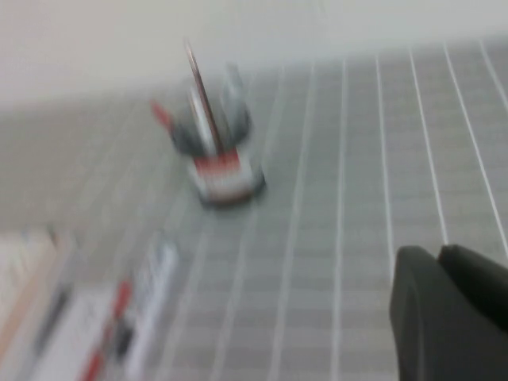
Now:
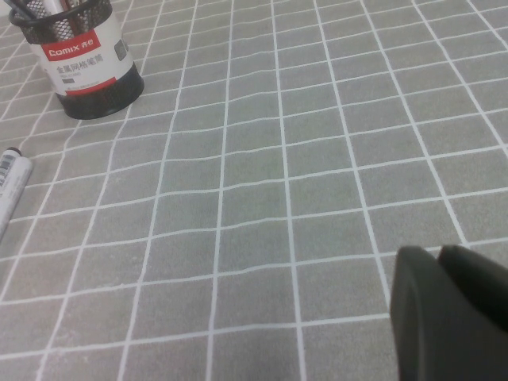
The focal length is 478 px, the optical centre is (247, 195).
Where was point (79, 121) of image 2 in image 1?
[213, 212]
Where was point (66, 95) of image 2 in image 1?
[206, 195]
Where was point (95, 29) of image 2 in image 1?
[236, 146]
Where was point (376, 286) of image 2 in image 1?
out of view
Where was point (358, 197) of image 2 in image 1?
hidden
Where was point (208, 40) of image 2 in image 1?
[320, 137]
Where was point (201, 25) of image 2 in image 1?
[313, 119]
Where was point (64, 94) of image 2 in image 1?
[205, 193]
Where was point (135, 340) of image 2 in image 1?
out of view
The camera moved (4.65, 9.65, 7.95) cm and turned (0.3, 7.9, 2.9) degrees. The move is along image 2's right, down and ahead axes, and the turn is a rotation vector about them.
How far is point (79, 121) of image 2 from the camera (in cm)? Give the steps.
Same point in image 1: (213, 212)
Lens distortion: small
With the camera's turn undone = (213, 212) rotated by (-0.3, -7.9, -2.9) degrees = (147, 218)
Disparity in y = 218 - 121 = 97 px
Pixels from centre = 218 - 195 = 23 px
Depth = (focal length * move down - pixels from centre * move ahead) / disparity = (478 * 9.65 - 23 * 7.95) / 97 = (4612.7 - 182.85) / 97 = 4429.85 / 97 = 45.7 cm
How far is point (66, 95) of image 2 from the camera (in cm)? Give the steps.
Same point in image 1: (206, 195)
Lens distortion: small
With the camera's turn undone = (206, 195) rotated by (-0.3, -7.9, -2.9) degrees = (139, 201)
Disparity in y = 201 - 95 = 106 px
Pixels from centre = 201 - 195 = 6 px
Depth = (focal length * move down - pixels from centre * move ahead) / disparity = (478 * 9.65 - 6 * 7.95) / 106 = (4612.7 - 47.7) / 106 = 4565 / 106 = 43.1 cm
